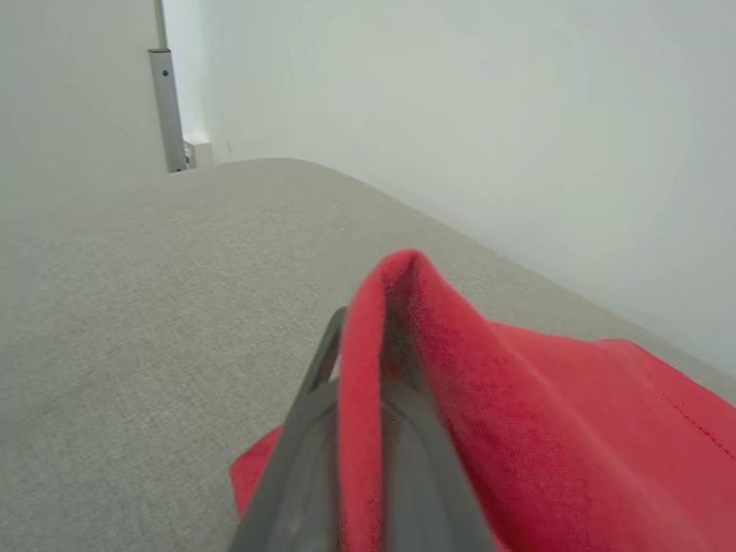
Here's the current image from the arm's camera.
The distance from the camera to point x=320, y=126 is 85.0 cm.
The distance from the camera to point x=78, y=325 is 30.6 cm.
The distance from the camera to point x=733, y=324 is 43.8 cm.
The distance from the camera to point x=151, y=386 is 25.7 cm.
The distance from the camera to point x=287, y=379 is 25.7 cm.
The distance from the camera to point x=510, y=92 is 55.6 cm.
